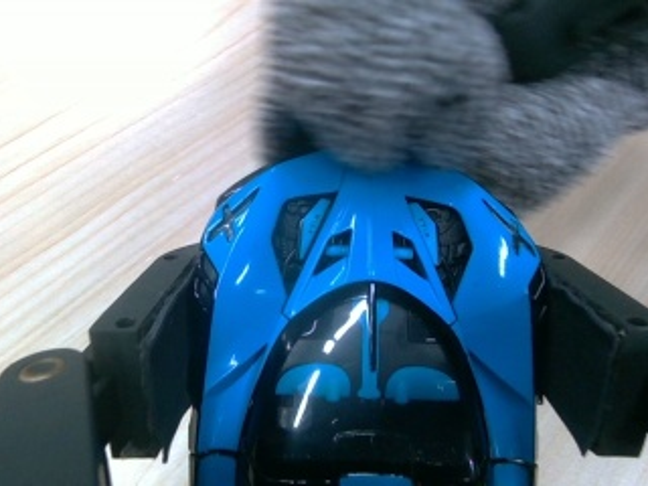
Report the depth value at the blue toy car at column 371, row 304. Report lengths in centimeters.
Around 7 cm.
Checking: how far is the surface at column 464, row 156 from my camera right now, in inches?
It's roughly 4 in from the lens.
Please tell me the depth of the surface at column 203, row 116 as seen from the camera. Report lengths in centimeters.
20 cm from the camera.
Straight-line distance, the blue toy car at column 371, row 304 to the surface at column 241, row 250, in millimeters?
Roughly 23 mm.
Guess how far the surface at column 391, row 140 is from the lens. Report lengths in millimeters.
Around 76 mm.
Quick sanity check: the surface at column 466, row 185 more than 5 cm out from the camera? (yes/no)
yes
